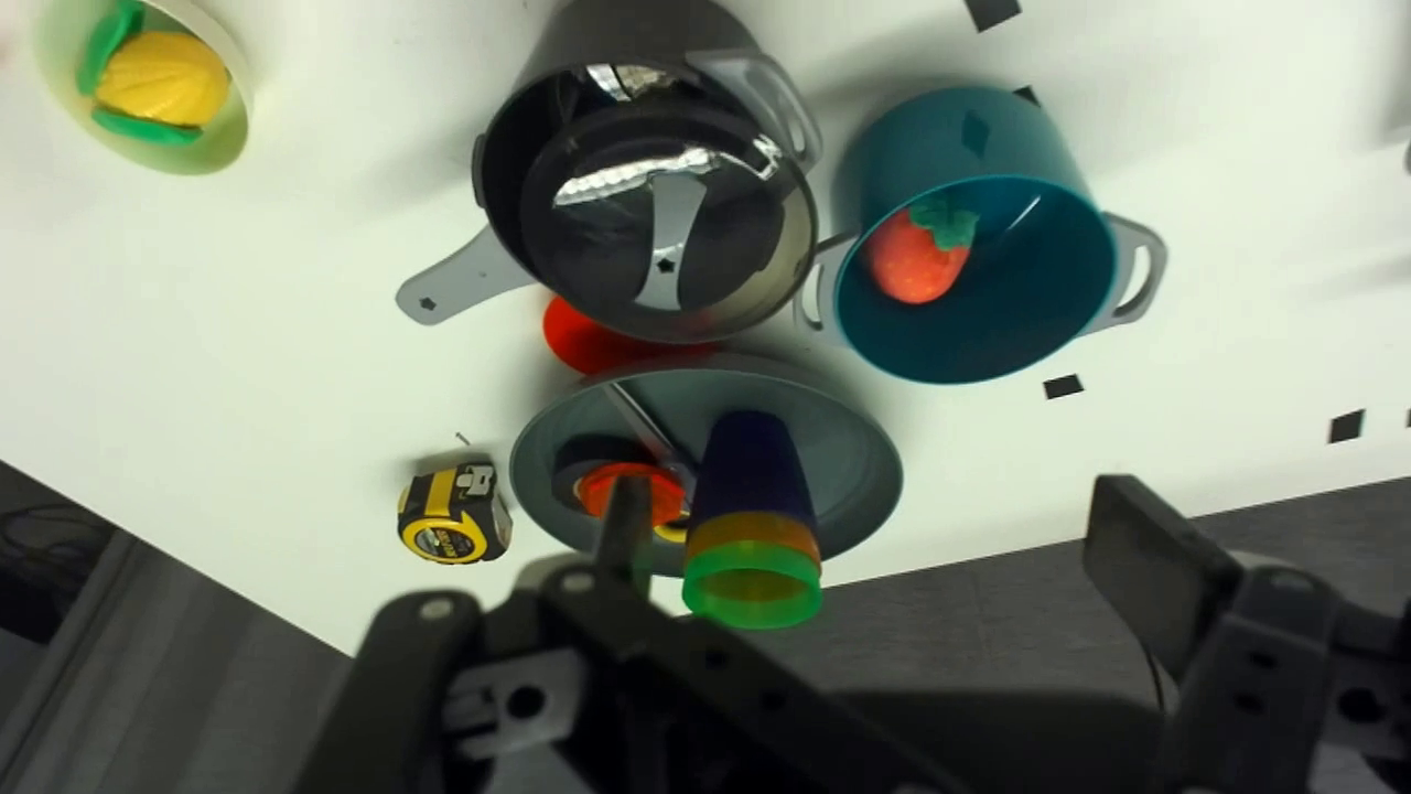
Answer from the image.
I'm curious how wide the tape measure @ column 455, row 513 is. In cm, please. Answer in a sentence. The real width of the tape measure @ column 455, row 513 is roughly 7.3 centimeters.
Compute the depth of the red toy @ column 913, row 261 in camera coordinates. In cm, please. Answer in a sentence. The red toy @ column 913, row 261 sits 36.2 centimeters from the camera.
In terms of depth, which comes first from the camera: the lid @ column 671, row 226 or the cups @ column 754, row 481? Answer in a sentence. Comparing the lid @ column 671, row 226 and the cups @ column 754, row 481, the smaller distance from the camera belongs to the lid.
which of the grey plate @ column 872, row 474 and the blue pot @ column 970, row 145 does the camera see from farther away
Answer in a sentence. Depth comparison of the grey plate @ column 872, row 474 and the blue pot @ column 970, row 145: the farther is the grey plate.
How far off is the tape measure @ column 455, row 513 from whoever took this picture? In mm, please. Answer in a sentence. In this image, the depth of the tape measure @ column 455, row 513 is roughly 545 millimeters.
